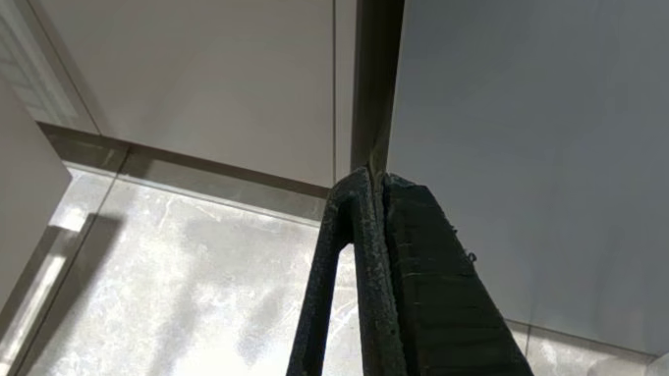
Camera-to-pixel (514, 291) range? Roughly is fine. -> approximately 74 centimetres
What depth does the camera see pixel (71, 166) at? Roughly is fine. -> approximately 97 centimetres
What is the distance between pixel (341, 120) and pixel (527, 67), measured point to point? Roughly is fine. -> approximately 30 centimetres
